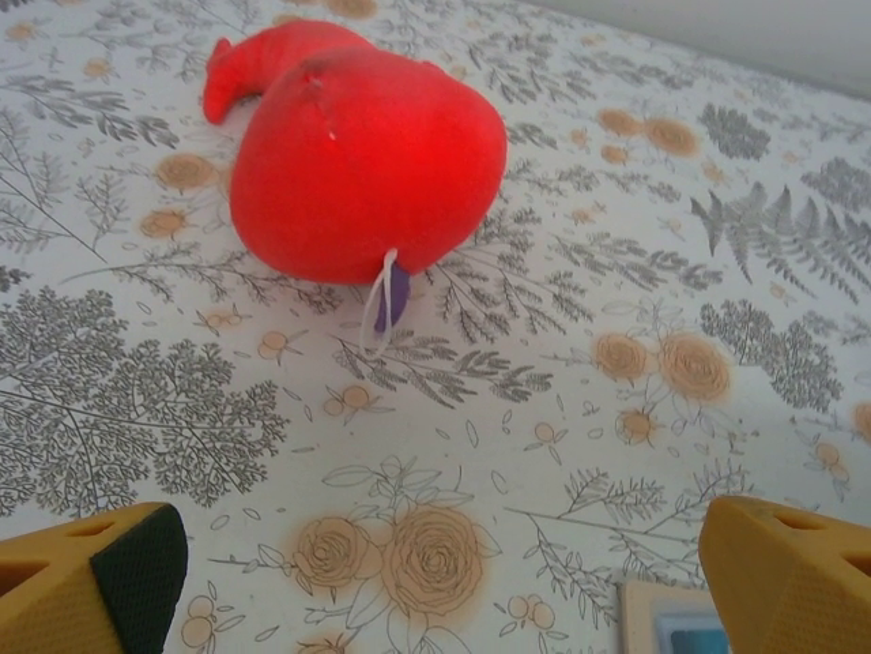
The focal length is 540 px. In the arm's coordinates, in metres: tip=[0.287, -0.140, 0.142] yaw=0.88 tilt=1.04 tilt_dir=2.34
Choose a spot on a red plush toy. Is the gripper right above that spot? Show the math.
Red plush toy: at (370, 162)
Spot straight below the gripper: (376, 612)
Error right in the picture ≈ -0.018 m
Error up in the picture ≈ 0.140 m
Picture right, in the arm's axes = (cos(yaw), sin(yaw)) = (cos(0.88), sin(0.88)) = (0.637, 0.771)
Picture up, in the arm's axes = (-sin(yaw), cos(yaw)) = (-0.771, 0.637)
Move = error right · picture right + error up · picture up = -0.018 · (0.637, 0.771) + 0.140 · (-0.771, 0.637) = (-0.119, 0.075) m
Goal = tip + move = (0.287, -0.140) + (-0.119, 0.075) = (0.168, -0.065) m
Distance to move = √((-0.119)² + 0.075²) = 0.141 m
Lined up (within 0.02 m)? 0.141 ≥ 0.02, so no
